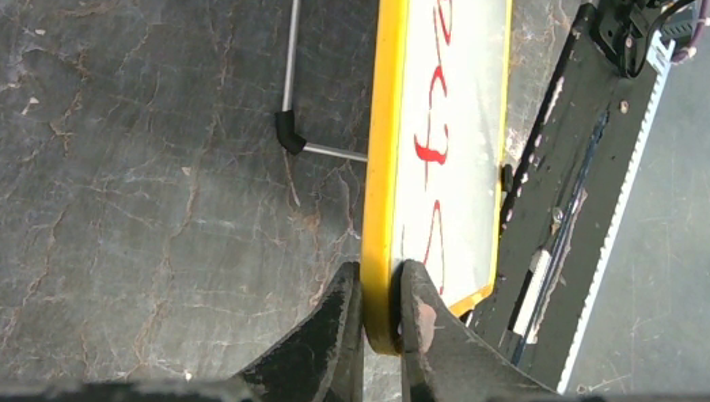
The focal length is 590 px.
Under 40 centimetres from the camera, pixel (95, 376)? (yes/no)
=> yes
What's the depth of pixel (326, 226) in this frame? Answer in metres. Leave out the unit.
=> 0.351
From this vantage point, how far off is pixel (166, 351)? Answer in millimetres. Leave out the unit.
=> 301
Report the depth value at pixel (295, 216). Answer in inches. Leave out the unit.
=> 13.4
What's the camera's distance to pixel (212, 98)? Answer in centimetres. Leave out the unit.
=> 31.4
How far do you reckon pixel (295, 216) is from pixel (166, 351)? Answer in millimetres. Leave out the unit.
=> 98
